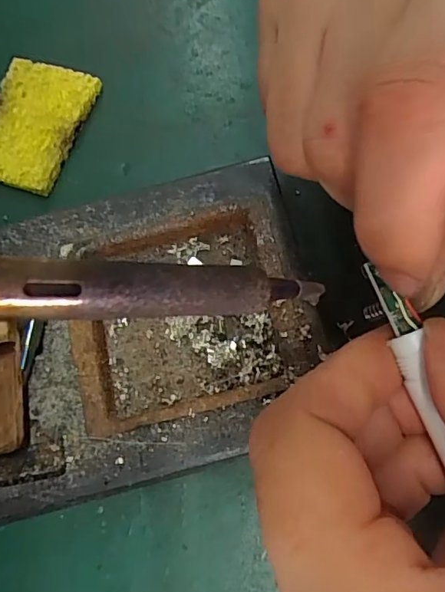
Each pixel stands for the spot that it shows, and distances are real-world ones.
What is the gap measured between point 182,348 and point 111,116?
10.6 centimetres

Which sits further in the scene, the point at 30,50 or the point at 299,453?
the point at 30,50

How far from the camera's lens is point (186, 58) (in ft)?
0.71

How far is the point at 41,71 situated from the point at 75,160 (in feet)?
0.14

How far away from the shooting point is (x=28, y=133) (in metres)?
0.21

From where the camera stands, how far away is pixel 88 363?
0.17 metres

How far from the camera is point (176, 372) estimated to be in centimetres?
17.5

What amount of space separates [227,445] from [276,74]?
0.355 feet

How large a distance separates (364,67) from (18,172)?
0.491 ft

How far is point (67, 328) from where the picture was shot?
17.4cm

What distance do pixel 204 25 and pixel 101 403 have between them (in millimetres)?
167

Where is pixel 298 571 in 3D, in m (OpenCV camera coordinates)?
(0.012, 0.042, 0.077)

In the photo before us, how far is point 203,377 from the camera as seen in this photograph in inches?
6.80

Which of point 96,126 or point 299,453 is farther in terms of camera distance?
point 96,126

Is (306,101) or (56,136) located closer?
(306,101)

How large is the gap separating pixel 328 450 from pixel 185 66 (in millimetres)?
183

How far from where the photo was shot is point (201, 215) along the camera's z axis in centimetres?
18.0

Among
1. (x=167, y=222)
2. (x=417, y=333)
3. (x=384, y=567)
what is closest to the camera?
(x=384, y=567)

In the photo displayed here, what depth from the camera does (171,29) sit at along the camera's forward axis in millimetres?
222

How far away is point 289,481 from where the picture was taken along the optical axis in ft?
0.28

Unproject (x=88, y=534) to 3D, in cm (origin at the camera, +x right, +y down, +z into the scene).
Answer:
(-4.3, 7.8, 16.6)

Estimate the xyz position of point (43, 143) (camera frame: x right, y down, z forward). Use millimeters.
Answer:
(-72, -62, 205)

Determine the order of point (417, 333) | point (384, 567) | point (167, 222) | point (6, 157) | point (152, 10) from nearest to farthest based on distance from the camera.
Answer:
1. point (384, 567)
2. point (417, 333)
3. point (167, 222)
4. point (6, 157)
5. point (152, 10)
